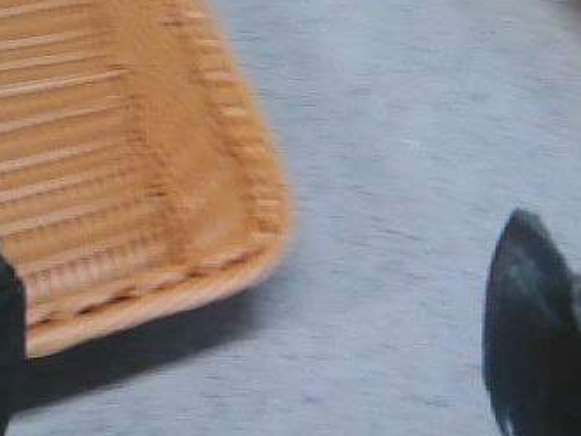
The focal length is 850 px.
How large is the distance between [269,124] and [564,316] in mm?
341

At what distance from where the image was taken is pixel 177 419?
33.3 cm

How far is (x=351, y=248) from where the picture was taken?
386 mm

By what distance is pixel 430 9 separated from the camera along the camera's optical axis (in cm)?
49.5

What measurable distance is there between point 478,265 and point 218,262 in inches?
5.42

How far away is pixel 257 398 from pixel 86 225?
0.102 meters

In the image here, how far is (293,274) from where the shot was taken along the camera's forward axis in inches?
14.75

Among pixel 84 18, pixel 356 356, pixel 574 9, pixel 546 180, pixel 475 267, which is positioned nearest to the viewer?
pixel 356 356

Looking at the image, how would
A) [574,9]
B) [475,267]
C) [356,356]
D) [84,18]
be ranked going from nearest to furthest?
[356,356], [475,267], [84,18], [574,9]

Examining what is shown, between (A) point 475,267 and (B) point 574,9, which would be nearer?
(A) point 475,267

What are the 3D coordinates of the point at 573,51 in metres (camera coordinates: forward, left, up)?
(0.477, -0.159, 0.093)

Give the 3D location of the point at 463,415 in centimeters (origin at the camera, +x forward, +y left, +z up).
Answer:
(34.2, -6.6, -7.5)

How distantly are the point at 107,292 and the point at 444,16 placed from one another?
11.49 inches

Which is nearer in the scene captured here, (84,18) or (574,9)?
(84,18)

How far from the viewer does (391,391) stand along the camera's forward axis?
34.6 cm

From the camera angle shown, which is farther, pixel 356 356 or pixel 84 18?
pixel 84 18

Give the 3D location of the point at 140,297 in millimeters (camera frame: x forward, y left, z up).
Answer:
(290, 50, -26)

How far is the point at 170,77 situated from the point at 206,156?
51mm

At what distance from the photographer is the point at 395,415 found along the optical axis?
34.0 centimetres

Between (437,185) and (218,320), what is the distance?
12.6 cm

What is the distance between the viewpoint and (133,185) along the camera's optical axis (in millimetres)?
379

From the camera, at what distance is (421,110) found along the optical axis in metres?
0.443

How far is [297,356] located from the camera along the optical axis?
0.352 meters
